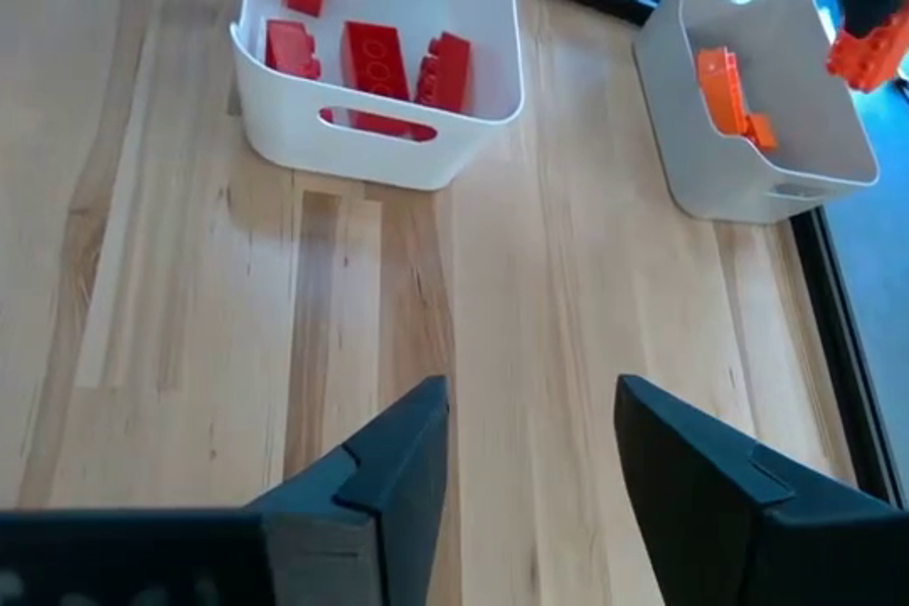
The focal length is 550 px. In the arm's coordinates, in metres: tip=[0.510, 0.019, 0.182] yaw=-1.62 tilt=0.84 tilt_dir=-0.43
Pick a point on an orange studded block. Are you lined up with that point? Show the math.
Orange studded block: at (864, 58)
Spot straight below the gripper: (362, 480)
Gap right in the image ≈ 0.222 m
Gap up in the image ≈ 0.214 m
Image right, in the arm's axes = (cos(yaw), sin(yaw)) = (cos(-1.62), sin(-1.62)) = (-0.049, -0.999)
Image up, in the arm's axes = (-sin(yaw), cos(yaw)) = (0.999, -0.049)
Move = gap right × image right + gap up × image up = 0.222 × (-0.049, -0.999) + 0.214 × (0.999, -0.049) = (0.203, -0.232) m
New position = tip + move = (0.510, 0.019) + (0.203, -0.232) = (0.713, -0.213) m
Distance to move = √(0.203² + (-0.232)²) = 0.308 m
Lined up (within 0.02 m)? 0.308 ≥ 0.02, so no
